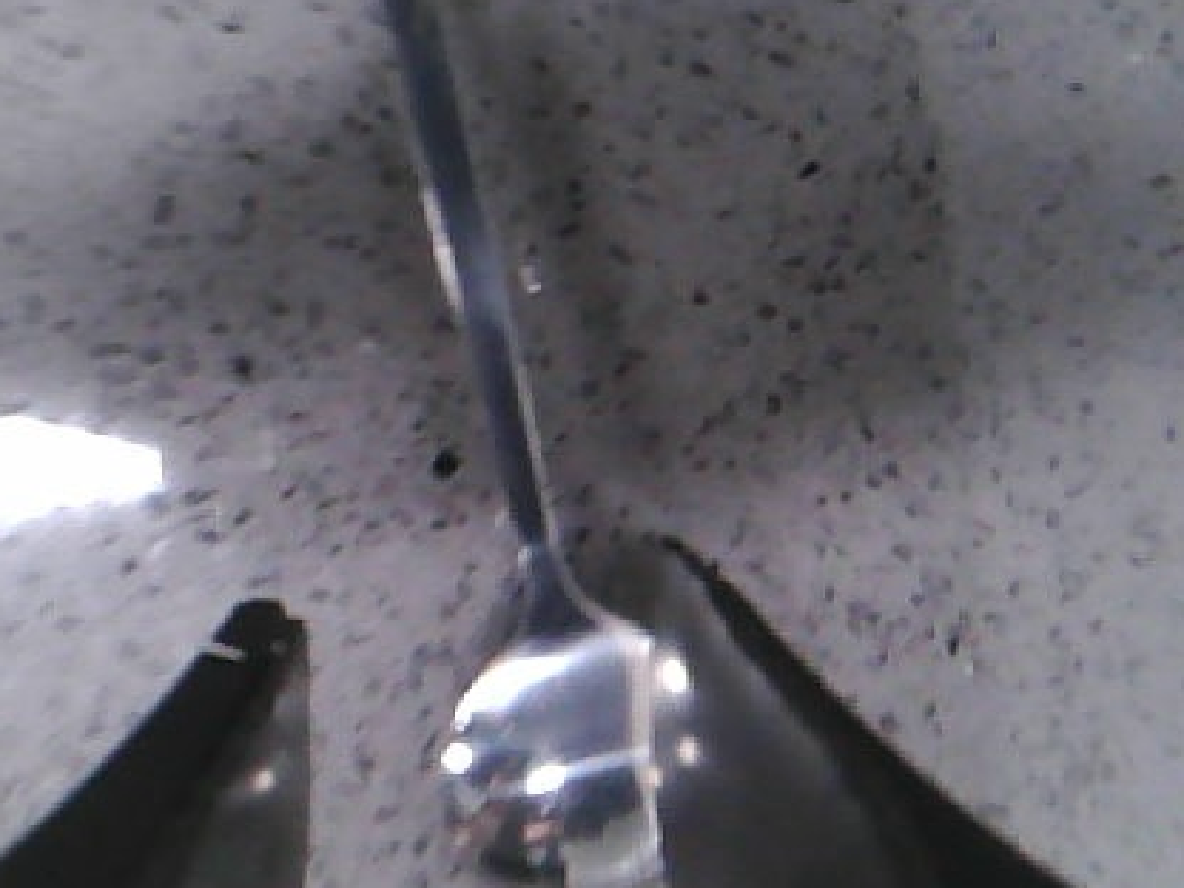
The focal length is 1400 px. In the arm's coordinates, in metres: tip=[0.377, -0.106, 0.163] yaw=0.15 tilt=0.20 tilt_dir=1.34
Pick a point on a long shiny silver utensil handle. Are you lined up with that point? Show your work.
Long shiny silver utensil handle: pixel (482, 268)
Spot straight below the gripper: (460, 496)
Error right in the image ≈ 0.003 m
Error up in the image ≈ 0.029 m
Image right, in the arm's axes = (cos(yaw), sin(yaw)) = (cos(0.15), sin(0.15)) = (0.989, 0.149)
Image up, in the arm's axes = (-sin(yaw), cos(yaw)) = (-0.149, 0.989)
Move = error right × image right + error up × image up = 0.003 × (0.989, 0.149) + 0.029 × (-0.149, 0.989) = (-0.001, 0.029) m
New position = tip + move = (0.377, -0.106) + (-0.001, 0.029) = (0.376, -0.077) m
Distance to move = √((-0.001)² + 0.029²) = 0.029 m
Lined up (within 0.02 m)? 0.029 ≥ 0.02, so no
